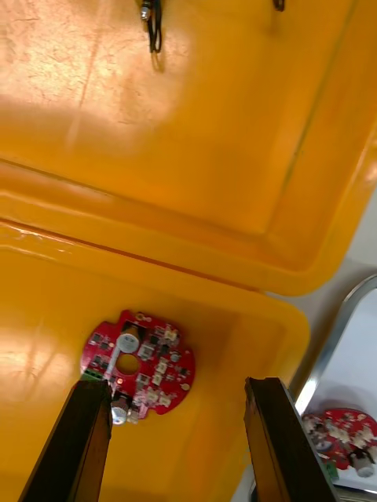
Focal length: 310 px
Prompt: Please work out how wide the red circuit board @ [165, 370] is. (Unit: inches)
Response: 3.5 in

